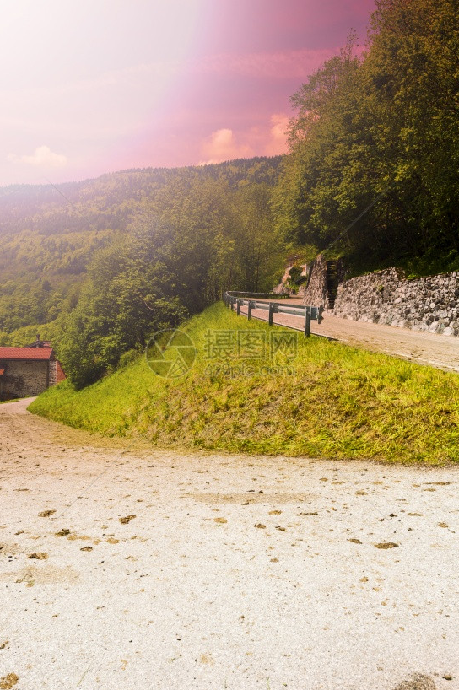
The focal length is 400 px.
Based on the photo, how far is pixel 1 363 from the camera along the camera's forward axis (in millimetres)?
73710

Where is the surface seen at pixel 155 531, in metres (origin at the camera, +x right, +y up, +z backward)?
(-1.02, -2.57, -5.36)

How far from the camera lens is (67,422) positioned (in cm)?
2469

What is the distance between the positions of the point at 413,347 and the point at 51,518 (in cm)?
1206

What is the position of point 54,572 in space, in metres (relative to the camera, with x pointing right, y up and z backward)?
(-1.98, -2.58, -4.38)

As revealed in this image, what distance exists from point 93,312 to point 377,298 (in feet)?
79.1

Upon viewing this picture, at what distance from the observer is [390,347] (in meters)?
13.4

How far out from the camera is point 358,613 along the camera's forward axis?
3504mm

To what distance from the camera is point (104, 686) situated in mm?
2843

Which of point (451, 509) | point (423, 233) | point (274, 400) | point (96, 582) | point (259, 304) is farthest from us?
point (423, 233)

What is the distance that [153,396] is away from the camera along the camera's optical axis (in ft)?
53.4

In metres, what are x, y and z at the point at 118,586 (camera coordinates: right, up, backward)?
(-1.16, -2.53, -4.06)

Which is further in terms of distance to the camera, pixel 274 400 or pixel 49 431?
pixel 49 431

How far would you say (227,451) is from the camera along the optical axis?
10.1 metres

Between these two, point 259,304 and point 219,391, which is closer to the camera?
point 219,391

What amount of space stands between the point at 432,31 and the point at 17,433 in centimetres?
3083

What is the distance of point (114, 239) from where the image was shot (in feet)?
129

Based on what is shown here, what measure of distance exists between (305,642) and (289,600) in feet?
1.74

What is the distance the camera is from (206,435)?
11398 millimetres

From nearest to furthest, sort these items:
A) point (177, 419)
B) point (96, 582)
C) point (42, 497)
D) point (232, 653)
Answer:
point (232, 653) < point (96, 582) < point (42, 497) < point (177, 419)

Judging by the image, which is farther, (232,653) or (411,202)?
(411,202)

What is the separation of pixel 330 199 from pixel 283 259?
25.5m

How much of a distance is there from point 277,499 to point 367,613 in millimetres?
2858
